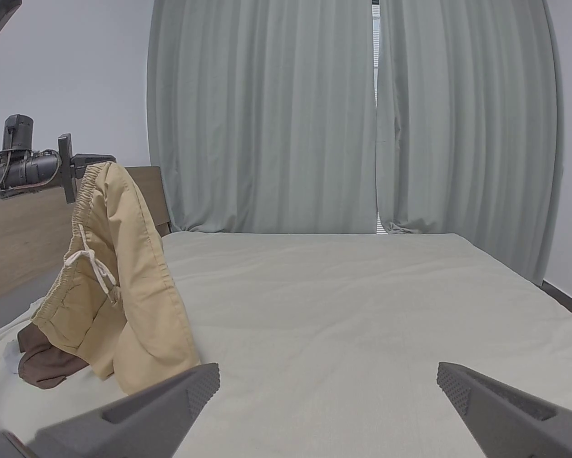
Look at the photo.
<question>Find out if the surface at (476,85) is farther than 2000 mm from the camera
Return a boolean.</question>
<answer>False</answer>
<question>What is the distance between the camera and the surface at (213,219)?</question>
<answer>1620 mm.</answer>
<question>How far off is the surface at (476,85) from the surface at (530,145)?</question>
<answer>529 mm.</answer>
<question>Give me the direct distance from the surface at (213,219) to the surface at (319,93).</question>
<answer>1050 mm.</answer>
